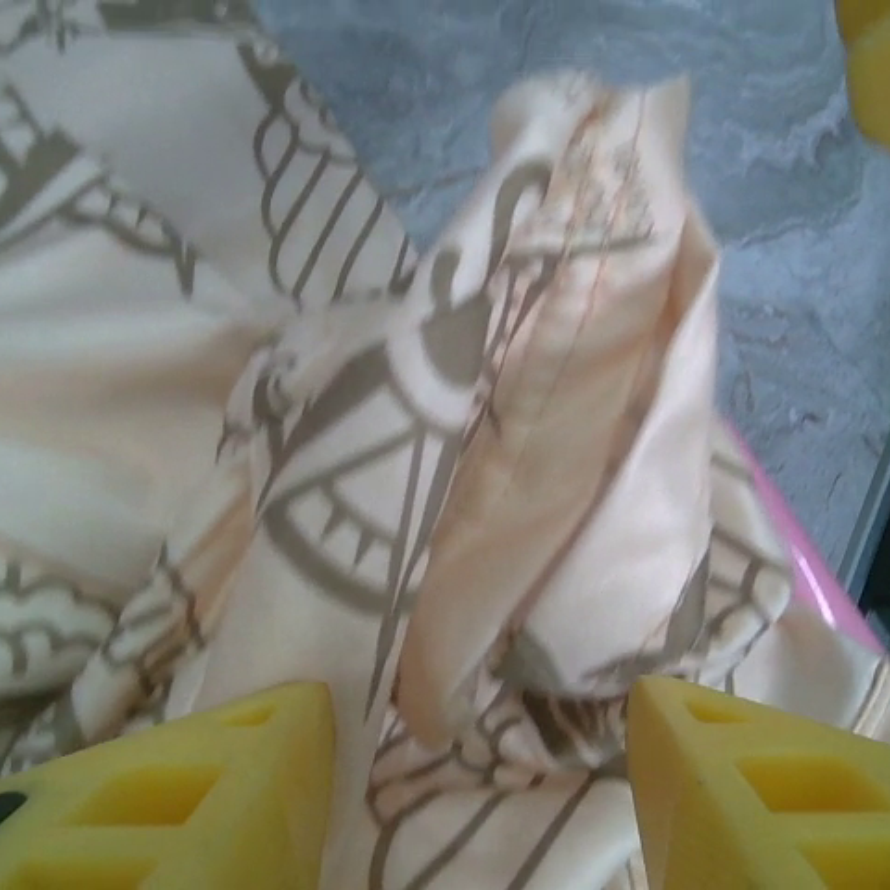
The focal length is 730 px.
Tell me the sideways offset of the cloth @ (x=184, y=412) relative to the end effector. Give it in mm.
48 mm left.
vertical distance from gripper axis to the cloth (gripper frame)? Give it in mm.
26 mm up.
After a 70 mm push forward along its pointing axis, is the end effector still shy of the cloth?
No.
